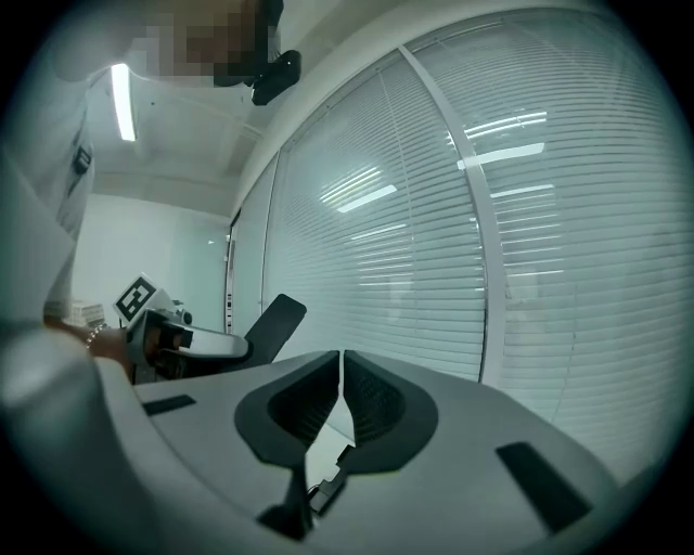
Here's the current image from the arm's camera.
Is the spot at pixel (385, 144) nearer to the camera than the spot at pixel (236, 188), or the other way round? -> spot at pixel (385, 144)
Guess how far the spot at pixel (351, 394) is from the lens. Measure in cm. -> 8.9
What depth would a depth sensor at the camera report for the spot at pixel (285, 167) (cm)? -> 85.1
